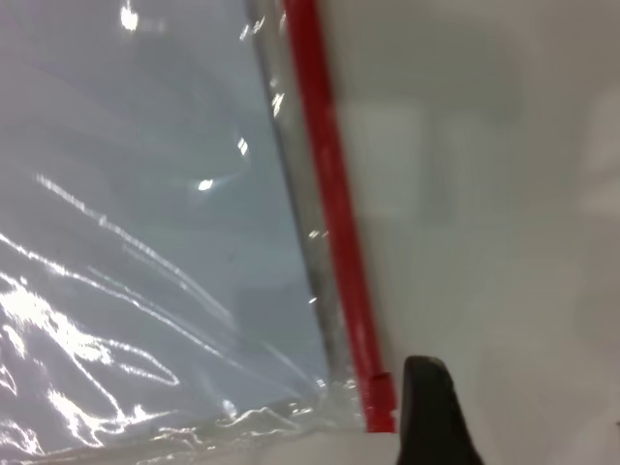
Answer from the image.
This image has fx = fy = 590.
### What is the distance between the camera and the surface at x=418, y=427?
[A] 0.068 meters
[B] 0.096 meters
B

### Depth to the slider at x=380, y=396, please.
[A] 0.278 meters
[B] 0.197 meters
B

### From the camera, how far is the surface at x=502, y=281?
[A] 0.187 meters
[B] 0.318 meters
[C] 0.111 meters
A

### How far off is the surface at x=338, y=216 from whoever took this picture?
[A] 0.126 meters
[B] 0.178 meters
B

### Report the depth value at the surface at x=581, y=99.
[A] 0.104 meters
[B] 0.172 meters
B

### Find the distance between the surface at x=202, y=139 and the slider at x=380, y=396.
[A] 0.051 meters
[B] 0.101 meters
B

